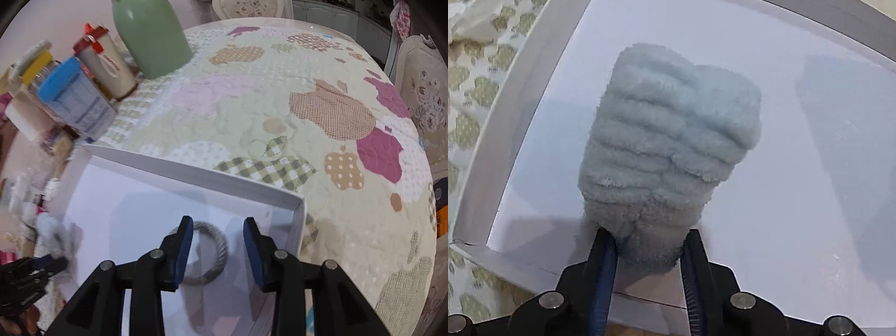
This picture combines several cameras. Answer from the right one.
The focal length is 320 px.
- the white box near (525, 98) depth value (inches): 5.5
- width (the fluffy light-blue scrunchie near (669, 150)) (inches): 1.6
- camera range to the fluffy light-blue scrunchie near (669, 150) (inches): 3.5
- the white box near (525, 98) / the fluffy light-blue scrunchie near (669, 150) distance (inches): 3.4
